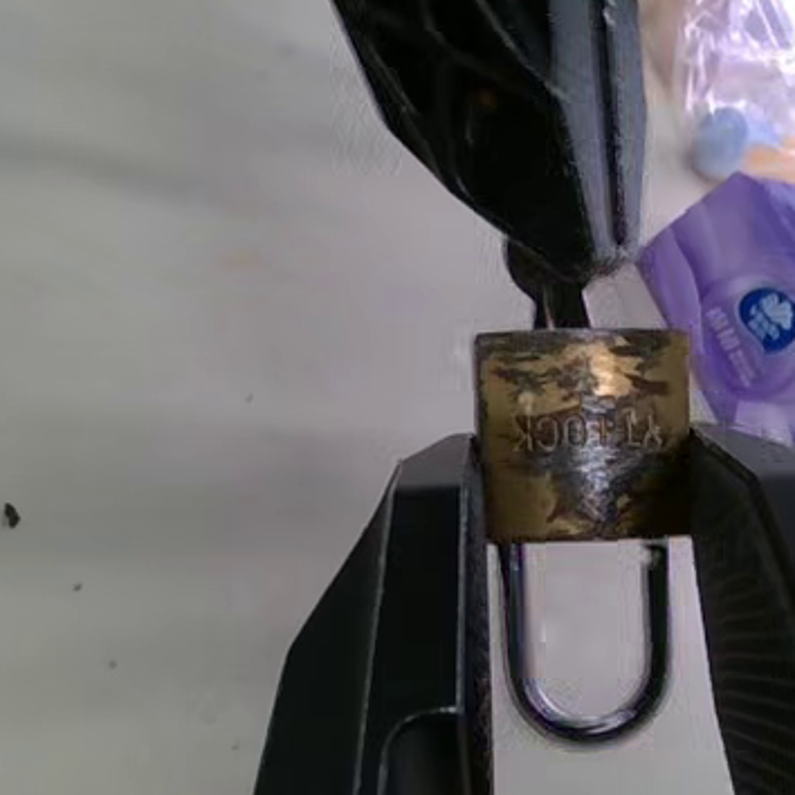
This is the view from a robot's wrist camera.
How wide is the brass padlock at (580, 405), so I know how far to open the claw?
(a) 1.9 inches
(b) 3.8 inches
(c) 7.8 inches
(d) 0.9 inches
(d)
